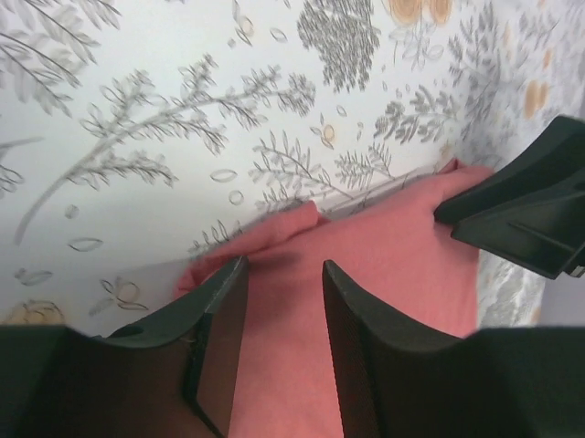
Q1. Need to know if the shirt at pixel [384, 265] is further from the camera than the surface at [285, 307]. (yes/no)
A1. yes

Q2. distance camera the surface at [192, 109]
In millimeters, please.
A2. I'd estimate 130 millimetres.

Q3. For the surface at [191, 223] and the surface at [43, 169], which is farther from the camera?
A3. Looks like the surface at [191, 223].

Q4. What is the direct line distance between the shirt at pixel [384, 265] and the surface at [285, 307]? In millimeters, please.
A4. They're about 74 millimetres apart.

